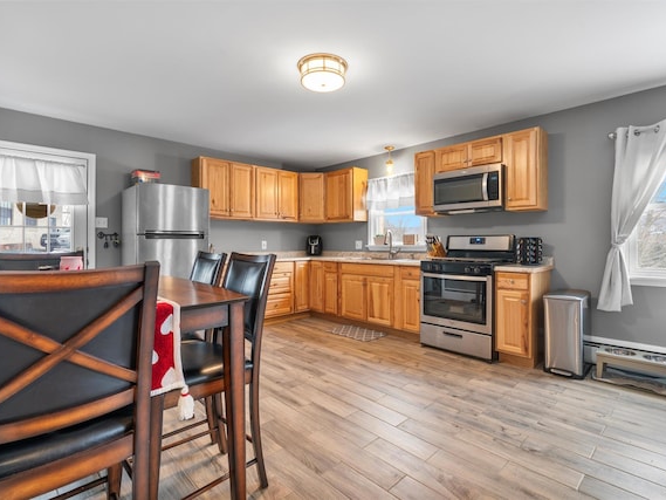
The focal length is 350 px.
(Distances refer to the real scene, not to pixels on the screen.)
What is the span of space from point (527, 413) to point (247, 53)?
3.05m

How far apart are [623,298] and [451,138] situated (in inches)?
95.2

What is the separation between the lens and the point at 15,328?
0.82 metres

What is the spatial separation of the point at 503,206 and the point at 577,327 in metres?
1.28

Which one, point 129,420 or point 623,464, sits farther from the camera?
point 623,464

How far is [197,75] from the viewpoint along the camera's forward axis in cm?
277

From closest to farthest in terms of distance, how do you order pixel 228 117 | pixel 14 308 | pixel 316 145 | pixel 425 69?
1. pixel 14 308
2. pixel 425 69
3. pixel 228 117
4. pixel 316 145

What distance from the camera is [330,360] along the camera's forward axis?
3361 mm

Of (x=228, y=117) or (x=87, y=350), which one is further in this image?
(x=228, y=117)

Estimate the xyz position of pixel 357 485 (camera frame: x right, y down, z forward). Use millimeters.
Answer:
(115, 1084, 1629)

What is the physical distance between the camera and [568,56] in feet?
8.03

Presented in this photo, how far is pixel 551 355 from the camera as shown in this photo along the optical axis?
295cm

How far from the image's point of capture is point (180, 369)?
3.92 ft

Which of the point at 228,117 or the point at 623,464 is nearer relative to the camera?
the point at 623,464

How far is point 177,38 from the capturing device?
2289 millimetres

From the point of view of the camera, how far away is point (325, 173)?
213 inches

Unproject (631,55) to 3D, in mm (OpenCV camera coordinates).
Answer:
(2091, -1359, 2425)

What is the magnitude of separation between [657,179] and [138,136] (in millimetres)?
5184

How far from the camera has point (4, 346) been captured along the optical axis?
83 centimetres

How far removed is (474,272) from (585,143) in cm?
156

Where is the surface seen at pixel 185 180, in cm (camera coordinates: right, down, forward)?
(-190, -89, 464)

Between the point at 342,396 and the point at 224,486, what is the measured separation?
3.55ft

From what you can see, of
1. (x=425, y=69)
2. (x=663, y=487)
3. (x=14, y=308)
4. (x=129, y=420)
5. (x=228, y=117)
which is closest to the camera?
(x=14, y=308)
